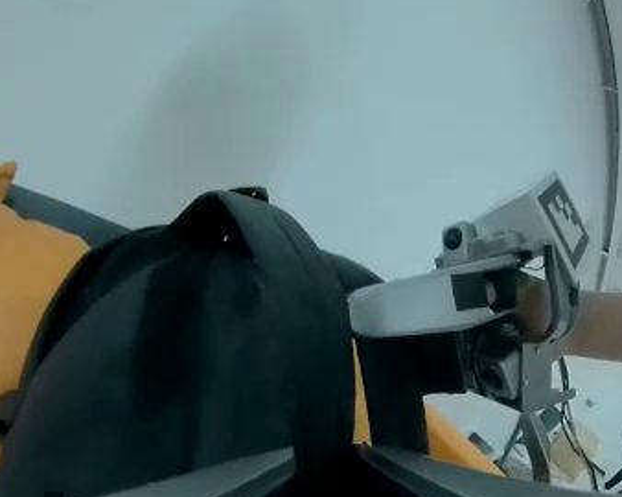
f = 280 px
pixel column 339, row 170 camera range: 0.67 metres
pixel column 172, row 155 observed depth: 0.51 metres
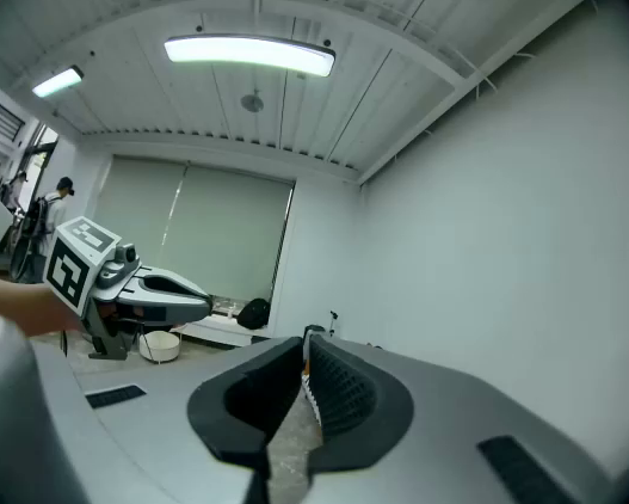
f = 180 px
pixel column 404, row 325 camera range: 1.52 metres
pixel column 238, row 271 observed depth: 2.64 metres
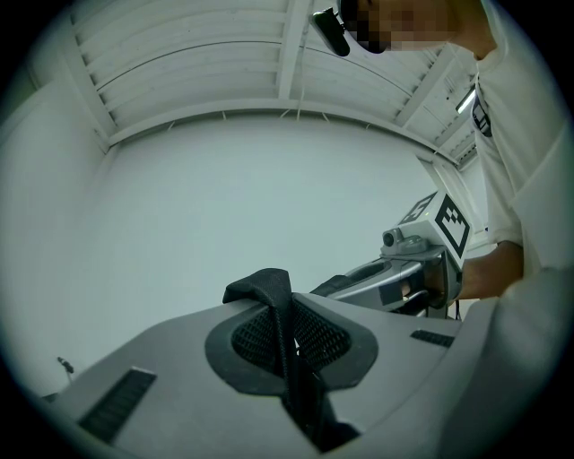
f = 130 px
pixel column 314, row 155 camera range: 1.12 metres
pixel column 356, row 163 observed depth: 1.18 metres
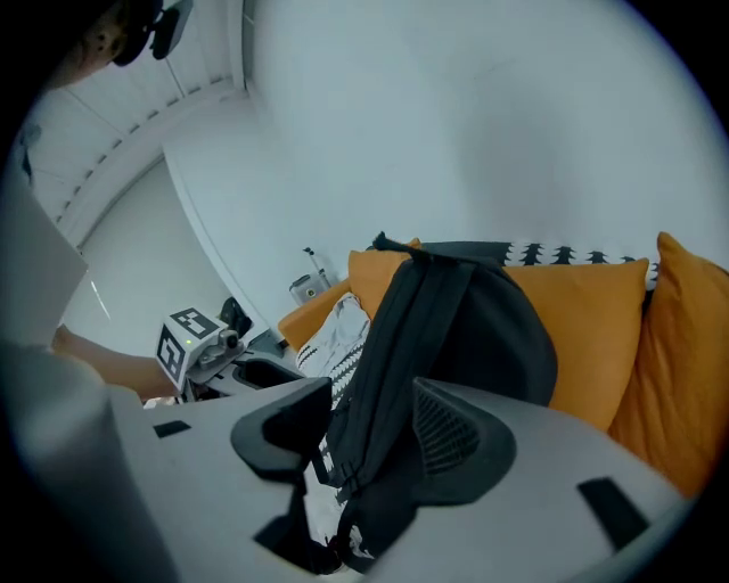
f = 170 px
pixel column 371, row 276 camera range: 0.65 metres
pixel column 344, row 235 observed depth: 1.19 metres
